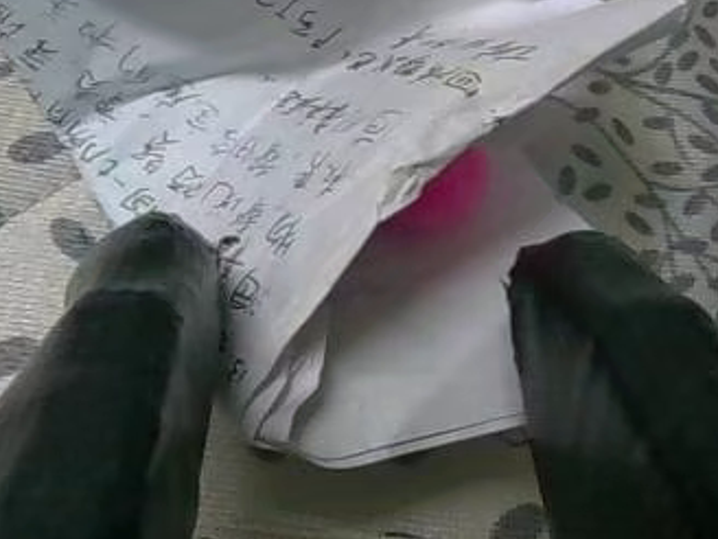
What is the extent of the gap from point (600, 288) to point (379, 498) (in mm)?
39

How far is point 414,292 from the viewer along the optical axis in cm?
10.8

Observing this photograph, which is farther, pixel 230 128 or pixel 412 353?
pixel 230 128

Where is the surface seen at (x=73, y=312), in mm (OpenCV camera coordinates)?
(-29, 4, 88)

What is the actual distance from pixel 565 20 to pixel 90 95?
0.068 m

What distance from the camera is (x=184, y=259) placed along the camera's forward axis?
0.101m

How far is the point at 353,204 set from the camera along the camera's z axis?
109 mm

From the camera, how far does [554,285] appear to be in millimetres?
92

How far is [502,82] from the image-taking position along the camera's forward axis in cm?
11.7

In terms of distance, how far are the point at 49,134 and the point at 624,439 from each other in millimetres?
88

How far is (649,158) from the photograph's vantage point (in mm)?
139

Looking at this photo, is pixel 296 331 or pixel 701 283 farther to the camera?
pixel 701 283

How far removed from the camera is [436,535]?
10.6cm

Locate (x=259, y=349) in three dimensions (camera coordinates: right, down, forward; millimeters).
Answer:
(-12, 9, 105)

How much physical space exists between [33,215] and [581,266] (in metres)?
0.072

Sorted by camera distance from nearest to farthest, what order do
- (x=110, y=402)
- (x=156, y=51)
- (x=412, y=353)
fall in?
(x=110, y=402), (x=412, y=353), (x=156, y=51)

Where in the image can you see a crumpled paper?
(290, 77)

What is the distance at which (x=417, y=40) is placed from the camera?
13.1 cm
